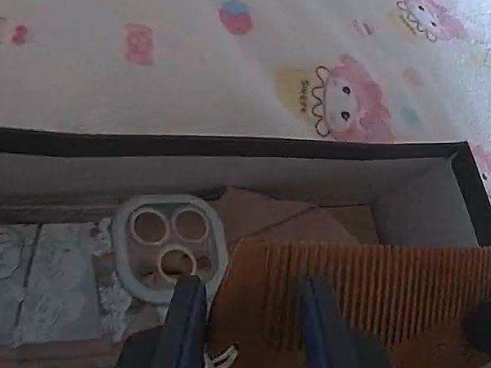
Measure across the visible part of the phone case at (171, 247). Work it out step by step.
Real size: about 5.0 cm
Endpoints: (115, 257), (225, 239)
Size in pixels = sqrt((225 - 115)^2 + (257 - 239)^2) = 111 px
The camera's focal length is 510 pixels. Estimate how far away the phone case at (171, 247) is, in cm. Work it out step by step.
Depth = focal length * real size / size in pixels = 510 * 5.0 / 111 = 23.0 cm
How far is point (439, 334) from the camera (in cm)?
14.3
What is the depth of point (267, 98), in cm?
34.8
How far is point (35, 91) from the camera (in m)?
0.260
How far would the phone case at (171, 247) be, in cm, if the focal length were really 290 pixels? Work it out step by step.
Depth = focal length * real size / size in pixels = 290 * 5.0 / 111 = 13.1 cm
